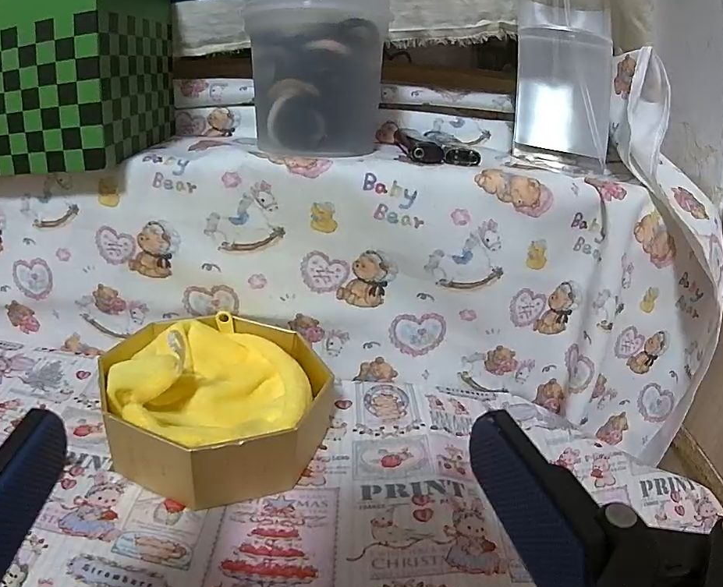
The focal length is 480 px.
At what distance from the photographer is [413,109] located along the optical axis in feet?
1.172

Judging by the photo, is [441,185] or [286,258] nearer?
[441,185]

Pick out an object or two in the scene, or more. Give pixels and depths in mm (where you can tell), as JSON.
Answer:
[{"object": "green checkered tissue box", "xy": [40, 92], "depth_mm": 205}, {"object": "spray bottle", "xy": [562, 61], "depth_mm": 278}, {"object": "clear tub", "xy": [317, 72]}]

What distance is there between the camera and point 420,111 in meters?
0.355

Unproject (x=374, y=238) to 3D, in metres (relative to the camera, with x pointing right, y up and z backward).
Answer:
(0.008, 0.031, -0.272)

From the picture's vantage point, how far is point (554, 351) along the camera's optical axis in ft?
1.014

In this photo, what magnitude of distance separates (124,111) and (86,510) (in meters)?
0.224

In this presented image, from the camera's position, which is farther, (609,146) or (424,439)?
(609,146)

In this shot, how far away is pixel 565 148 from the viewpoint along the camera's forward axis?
309mm

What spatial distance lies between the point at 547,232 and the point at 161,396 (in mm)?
236

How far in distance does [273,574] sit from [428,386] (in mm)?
169

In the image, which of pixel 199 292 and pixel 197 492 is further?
pixel 199 292

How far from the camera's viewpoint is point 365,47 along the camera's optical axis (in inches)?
10.01

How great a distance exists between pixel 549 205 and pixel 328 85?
0.146m

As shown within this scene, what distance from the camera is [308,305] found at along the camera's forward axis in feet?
0.958

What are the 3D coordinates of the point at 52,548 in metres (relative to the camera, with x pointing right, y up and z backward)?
(-0.128, -0.116, -0.155)

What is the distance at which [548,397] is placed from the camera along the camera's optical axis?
0.320m

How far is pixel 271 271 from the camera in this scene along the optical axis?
282 mm
